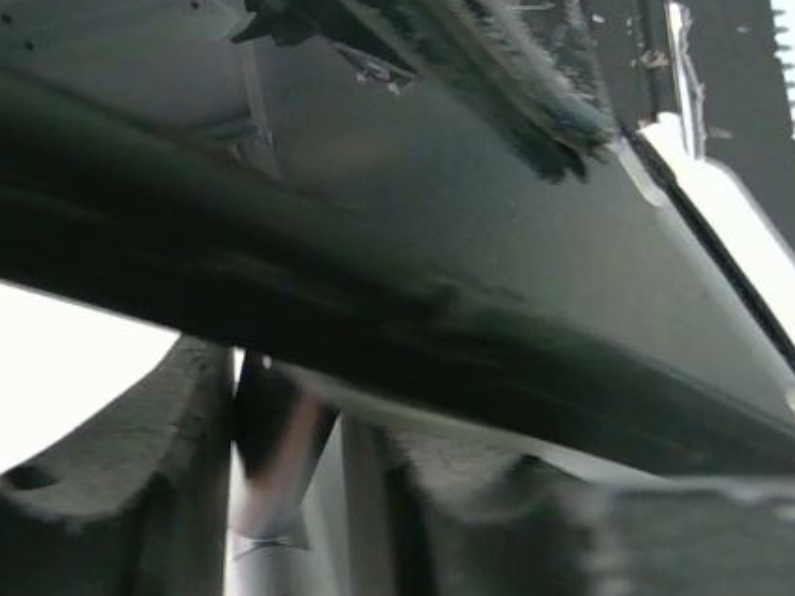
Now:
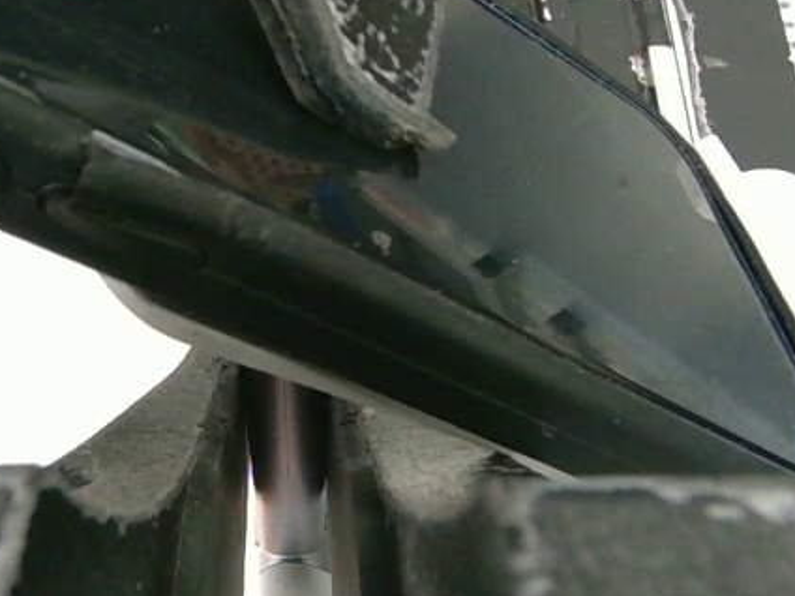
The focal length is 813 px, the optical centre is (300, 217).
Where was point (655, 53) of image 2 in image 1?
[664, 119]
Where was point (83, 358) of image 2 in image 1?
[86, 362]
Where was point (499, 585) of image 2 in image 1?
on the gripper
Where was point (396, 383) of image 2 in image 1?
moved
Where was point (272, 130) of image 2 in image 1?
moved
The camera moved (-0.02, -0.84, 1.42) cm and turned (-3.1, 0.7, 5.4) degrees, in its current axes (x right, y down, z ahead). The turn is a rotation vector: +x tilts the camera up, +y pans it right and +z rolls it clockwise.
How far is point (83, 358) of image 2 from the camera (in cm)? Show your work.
Same point in image 1: (86, 362)
Lens distortion: small
Corrected for the turn = (86, 362) rotated by (3.1, -0.7, -5.4) degrees = (90, 337)
Shift in y = 337 − 358 = -21 px
Pixels from centre = 337 − 217 = 120 px
Depth = (focal length × move down − pixels from centre × move ahead) / shift = (813 × (-0.84) − 120 × 1.42) / (-21) = (-682.92 − 170.4) / (-21) = -853.32 / (-21) = 40.6 cm
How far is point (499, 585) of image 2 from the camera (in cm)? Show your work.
Same point in image 1: it moves with the camera, so can't triangulate
Depth by eye ≈ 3.2 cm
